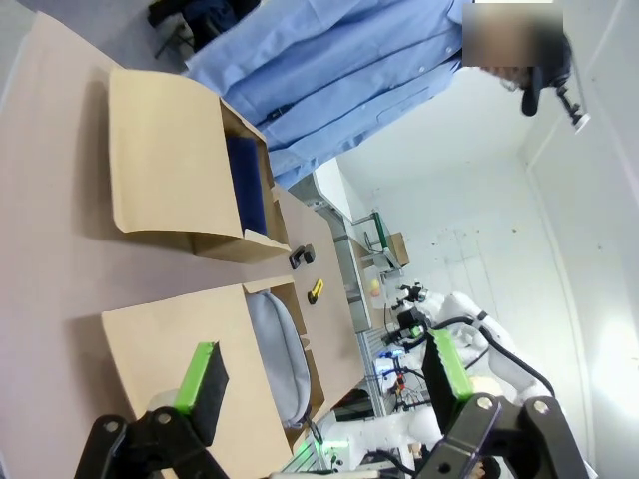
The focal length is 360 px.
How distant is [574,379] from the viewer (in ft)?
9.163

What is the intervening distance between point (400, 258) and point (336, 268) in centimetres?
143.8

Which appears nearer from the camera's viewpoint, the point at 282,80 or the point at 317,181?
the point at 282,80

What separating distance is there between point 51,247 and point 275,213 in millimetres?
424

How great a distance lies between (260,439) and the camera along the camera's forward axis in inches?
14.78

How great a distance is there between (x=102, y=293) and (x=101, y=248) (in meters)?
0.048

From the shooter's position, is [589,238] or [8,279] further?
[589,238]

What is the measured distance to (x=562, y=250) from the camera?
10.242 ft

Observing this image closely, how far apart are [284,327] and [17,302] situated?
0.350m

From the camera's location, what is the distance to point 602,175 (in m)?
2.322

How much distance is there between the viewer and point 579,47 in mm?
2077

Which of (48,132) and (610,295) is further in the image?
(610,295)

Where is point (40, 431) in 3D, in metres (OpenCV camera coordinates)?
(-0.226, 0.152, 0.202)

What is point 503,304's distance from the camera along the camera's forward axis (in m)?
3.208

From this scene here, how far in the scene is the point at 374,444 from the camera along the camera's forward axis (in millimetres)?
985

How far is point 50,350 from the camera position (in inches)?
9.55

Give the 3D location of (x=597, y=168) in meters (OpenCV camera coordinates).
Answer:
(2.351, -0.648, 2.368)

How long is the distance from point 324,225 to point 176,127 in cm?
86.6

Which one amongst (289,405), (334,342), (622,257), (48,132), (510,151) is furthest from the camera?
(510,151)

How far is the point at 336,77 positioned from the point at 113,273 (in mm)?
552

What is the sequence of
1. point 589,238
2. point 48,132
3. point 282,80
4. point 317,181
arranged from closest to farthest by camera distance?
1. point 48,132
2. point 282,80
3. point 317,181
4. point 589,238

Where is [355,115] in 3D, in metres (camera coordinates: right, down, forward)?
(0.081, -0.284, 0.758)

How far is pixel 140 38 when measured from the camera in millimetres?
1707
